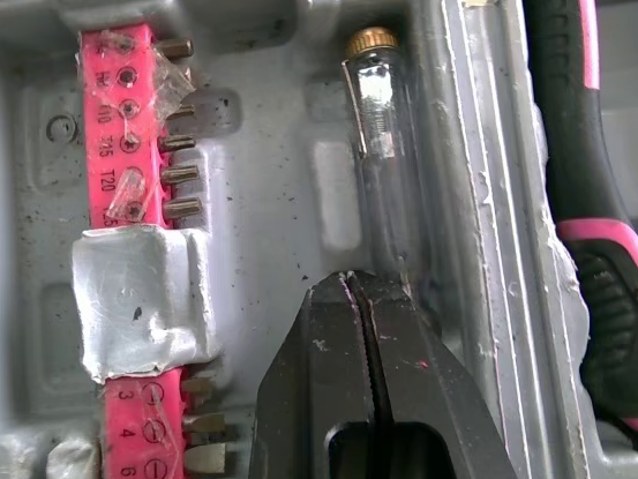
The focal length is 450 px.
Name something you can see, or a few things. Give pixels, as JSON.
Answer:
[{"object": "clear tester pen", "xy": [383, 148]}]

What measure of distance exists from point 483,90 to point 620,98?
3.6 cm

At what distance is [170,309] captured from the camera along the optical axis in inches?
3.81

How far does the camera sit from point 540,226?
0.298 feet

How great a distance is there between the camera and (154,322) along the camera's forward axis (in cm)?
9.6

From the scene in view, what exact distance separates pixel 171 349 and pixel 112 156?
4.5 cm

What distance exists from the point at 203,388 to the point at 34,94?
0.087 m

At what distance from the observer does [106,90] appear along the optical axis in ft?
0.331

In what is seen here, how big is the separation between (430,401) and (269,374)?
2.4 cm

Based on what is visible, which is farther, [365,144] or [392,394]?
[365,144]

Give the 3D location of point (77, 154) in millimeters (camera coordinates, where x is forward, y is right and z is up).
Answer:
(114, -61, 22)

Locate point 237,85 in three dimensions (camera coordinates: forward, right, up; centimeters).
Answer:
(11.2, -2.0, 3.8)

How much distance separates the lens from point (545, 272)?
90mm

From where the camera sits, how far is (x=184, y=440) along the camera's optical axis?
0.094m

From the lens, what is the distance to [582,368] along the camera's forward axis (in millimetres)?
91

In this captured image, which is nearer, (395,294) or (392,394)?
(392,394)

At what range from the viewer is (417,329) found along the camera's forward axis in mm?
77
